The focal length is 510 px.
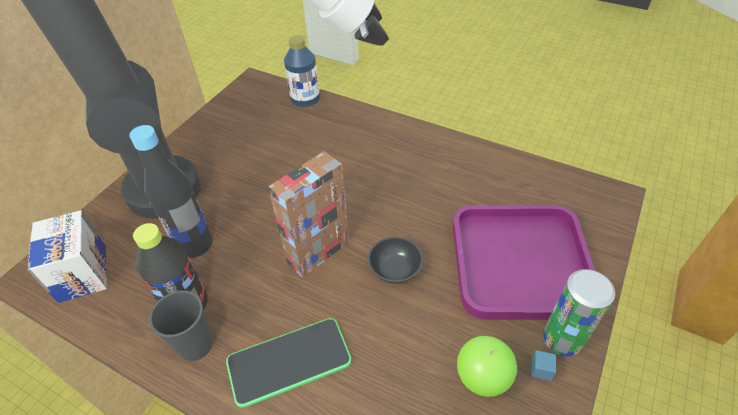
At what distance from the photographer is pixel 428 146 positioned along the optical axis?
0.954 meters

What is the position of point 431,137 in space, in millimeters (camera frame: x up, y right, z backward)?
(133, 119, -969)

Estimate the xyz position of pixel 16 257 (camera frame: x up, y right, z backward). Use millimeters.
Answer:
(-99, -704, -1009)

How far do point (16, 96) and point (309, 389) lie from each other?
0.745 m

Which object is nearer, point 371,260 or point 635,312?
point 371,260

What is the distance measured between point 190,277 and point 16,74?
21.43 inches

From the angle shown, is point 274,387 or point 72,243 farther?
point 72,243

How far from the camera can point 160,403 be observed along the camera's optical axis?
1583mm

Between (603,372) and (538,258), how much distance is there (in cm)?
106.5

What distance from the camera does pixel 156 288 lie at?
2.156 ft

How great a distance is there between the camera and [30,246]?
71.0 centimetres

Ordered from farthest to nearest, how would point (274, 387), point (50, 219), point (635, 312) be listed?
point (635, 312) > point (50, 219) > point (274, 387)

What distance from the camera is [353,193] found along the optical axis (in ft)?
2.880

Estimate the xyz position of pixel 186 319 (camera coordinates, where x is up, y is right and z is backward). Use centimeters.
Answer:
(-15.2, -24.8, -68.7)

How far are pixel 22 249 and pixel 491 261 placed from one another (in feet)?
3.002

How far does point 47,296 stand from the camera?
75.7cm

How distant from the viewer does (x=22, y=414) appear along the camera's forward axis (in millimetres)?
1573

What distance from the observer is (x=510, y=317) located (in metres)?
0.705

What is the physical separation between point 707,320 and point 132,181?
1713 mm

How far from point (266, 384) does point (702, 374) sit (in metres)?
1.547

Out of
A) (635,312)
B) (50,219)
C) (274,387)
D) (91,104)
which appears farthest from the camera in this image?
(635,312)

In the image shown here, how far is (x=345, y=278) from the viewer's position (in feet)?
2.503

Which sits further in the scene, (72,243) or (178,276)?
(72,243)
